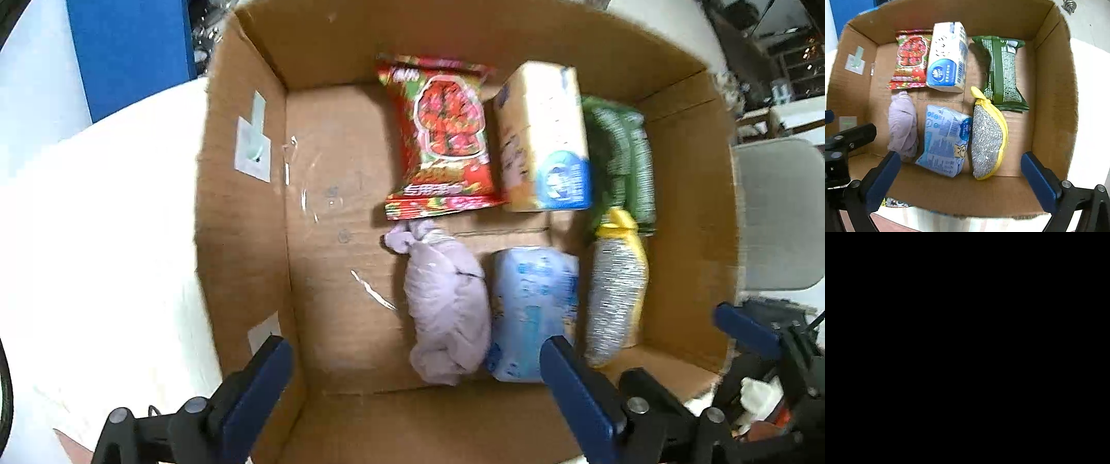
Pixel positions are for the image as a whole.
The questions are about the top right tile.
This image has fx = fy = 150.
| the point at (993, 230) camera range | 9 inches. |
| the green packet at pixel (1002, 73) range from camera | 7 inches. |
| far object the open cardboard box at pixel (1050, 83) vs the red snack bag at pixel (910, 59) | The red snack bag. |
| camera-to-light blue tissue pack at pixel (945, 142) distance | 8 inches. |
